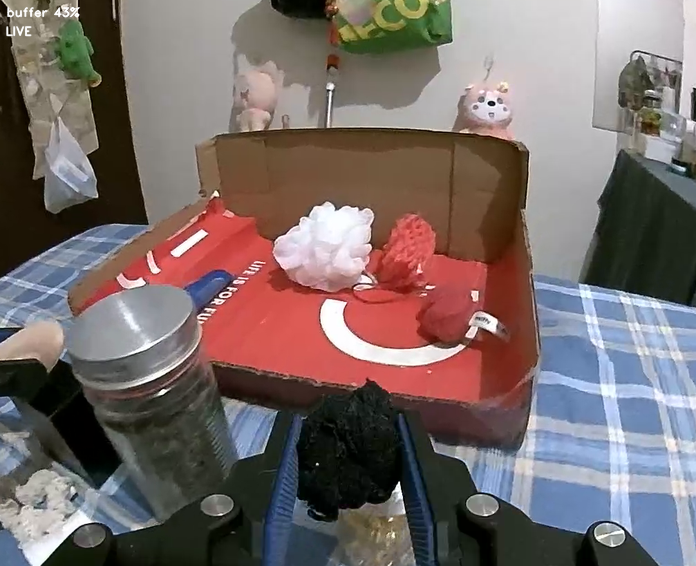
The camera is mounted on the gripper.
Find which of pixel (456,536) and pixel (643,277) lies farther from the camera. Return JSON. {"answer": "pixel (643,277)"}
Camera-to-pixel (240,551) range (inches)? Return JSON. {"answer_in": 2.5}
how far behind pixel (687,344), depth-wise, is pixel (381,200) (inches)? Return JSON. {"answer_in": 6.1}
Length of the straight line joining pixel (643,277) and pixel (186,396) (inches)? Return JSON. {"answer_in": 39.4}
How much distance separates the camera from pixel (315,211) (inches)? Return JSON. {"answer_in": 15.8}
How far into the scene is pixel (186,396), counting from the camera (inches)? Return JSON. {"answer_in": 6.0}
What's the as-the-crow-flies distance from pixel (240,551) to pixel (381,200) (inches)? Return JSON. {"answer_in": 16.6}
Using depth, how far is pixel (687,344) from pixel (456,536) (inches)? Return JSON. {"answer_in": 15.0}
